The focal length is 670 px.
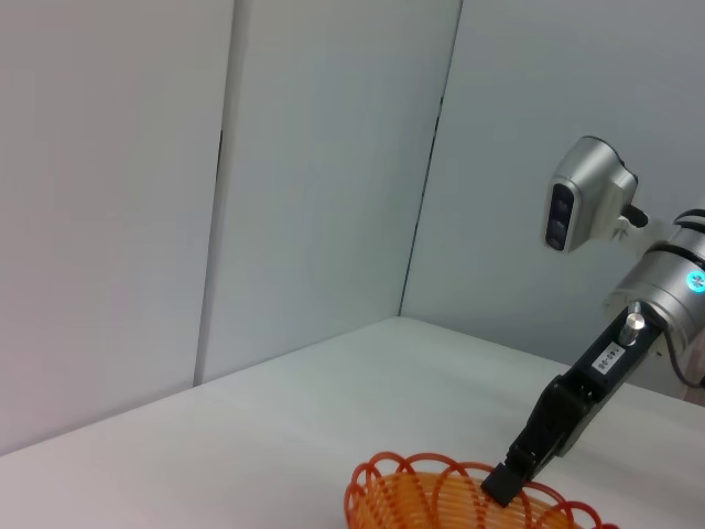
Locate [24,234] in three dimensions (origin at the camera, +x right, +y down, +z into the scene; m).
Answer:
(-0.194, -0.021, 0.411)

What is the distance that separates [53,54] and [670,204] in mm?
666

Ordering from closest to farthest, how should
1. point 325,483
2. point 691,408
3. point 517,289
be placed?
point 325,483, point 691,408, point 517,289

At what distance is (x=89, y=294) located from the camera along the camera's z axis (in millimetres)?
464

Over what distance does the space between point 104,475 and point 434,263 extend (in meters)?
0.562

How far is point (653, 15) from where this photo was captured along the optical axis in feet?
2.483

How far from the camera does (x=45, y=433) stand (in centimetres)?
46.2

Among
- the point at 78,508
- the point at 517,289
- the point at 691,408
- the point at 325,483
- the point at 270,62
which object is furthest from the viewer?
the point at 517,289

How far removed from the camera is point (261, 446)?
49.8cm

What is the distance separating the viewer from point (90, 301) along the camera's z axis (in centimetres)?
46.7

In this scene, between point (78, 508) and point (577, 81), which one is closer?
point (78, 508)

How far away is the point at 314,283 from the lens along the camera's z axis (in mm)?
712

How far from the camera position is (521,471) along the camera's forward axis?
1.311 ft

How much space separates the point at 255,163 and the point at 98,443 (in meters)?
0.256

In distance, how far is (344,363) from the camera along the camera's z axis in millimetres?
703

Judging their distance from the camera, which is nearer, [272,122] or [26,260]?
[26,260]

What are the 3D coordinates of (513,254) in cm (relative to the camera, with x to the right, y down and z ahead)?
(21.5, -1.8, 85.6)

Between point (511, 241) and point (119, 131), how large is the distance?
547 millimetres

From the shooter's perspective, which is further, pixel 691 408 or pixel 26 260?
pixel 691 408

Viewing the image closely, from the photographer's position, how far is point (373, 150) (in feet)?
2.456

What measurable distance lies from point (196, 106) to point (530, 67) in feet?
1.565

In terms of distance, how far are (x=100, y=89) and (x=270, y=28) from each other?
0.570 feet

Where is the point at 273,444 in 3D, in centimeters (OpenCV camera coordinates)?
(-5.4, 13.3, 50.5)
